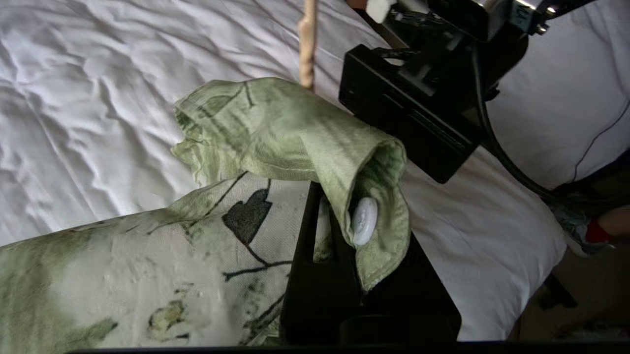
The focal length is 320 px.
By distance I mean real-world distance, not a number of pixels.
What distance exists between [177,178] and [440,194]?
1.228ft

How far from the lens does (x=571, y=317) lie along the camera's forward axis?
1042 mm

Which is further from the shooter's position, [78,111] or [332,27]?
[332,27]

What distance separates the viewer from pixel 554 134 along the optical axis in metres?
0.901

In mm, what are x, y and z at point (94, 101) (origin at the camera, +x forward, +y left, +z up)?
(416, 286, 107)

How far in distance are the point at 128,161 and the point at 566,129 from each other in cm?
106.3

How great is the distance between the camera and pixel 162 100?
1.442 ft

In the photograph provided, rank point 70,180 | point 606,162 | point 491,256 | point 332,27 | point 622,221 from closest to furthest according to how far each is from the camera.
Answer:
point 70,180 → point 491,256 → point 332,27 → point 606,162 → point 622,221

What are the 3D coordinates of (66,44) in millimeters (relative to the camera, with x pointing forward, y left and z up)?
(440, 341, 192)

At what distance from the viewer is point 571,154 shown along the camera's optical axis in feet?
2.963

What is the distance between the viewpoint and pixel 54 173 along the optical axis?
364 mm

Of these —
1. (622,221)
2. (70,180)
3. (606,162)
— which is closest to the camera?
(70,180)

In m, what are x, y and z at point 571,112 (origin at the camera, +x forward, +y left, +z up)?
(0.854, -0.704, 0.191)

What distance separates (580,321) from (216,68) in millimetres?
1327

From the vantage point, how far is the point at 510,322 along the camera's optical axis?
44.8 centimetres

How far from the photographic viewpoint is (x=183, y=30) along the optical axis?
1.655 ft

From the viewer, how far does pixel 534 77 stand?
876 mm

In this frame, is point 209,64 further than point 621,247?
No

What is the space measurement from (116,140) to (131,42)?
17.3 centimetres

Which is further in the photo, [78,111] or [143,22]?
[143,22]

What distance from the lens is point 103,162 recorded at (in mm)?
383

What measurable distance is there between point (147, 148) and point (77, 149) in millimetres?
78

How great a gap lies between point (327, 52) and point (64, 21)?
1.300 ft
